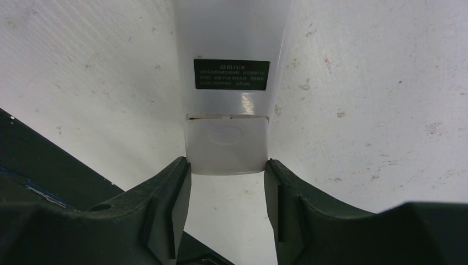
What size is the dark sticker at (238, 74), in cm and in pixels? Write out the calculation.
Physical size ≈ 3.7 cm
Edges: (194, 74), (268, 75)
Apparent size = sqrt((268 - 194)^2 + (75 - 74)^2) = 74 px
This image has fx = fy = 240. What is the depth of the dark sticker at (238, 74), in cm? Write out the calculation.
Depth = focal length * physical size / apparent size = 240 * 3.7 / 74 = 12.0 cm
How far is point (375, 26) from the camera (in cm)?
12.4
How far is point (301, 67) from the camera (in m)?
0.139
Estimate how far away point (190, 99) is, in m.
0.130
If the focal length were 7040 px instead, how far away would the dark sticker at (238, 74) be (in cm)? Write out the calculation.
Depth = focal length * physical size / apparent size = 7040 * 3.7 / 74 = 352.0 cm
